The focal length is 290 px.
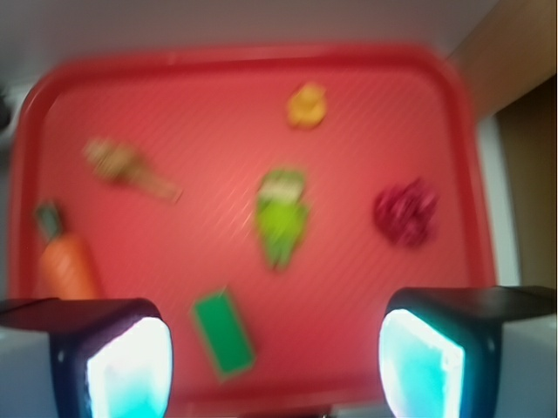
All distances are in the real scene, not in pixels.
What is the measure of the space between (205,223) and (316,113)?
13.7 centimetres

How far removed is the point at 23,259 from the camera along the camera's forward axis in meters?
0.227

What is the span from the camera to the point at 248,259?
0.782 ft

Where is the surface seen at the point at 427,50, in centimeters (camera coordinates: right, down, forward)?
(15.6, -15.7, 26.2)

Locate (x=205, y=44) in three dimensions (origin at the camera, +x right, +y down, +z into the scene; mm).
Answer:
(-55, -156, 260)

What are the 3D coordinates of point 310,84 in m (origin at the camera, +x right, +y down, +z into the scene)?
(0.043, -0.120, 0.265)

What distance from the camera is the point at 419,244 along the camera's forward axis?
0.806ft

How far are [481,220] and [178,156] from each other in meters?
0.269

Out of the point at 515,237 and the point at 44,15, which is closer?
the point at 44,15

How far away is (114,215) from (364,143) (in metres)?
0.229

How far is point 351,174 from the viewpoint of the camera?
25.3cm

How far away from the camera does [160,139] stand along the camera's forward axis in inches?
9.92

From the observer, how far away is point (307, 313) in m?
0.234

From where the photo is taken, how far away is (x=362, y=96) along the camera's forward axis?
266mm

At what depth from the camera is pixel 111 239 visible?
0.238 metres

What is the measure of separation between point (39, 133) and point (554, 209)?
45.7 cm

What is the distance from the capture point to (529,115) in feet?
0.756

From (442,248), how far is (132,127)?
0.296 meters

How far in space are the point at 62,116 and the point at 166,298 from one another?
0.633ft
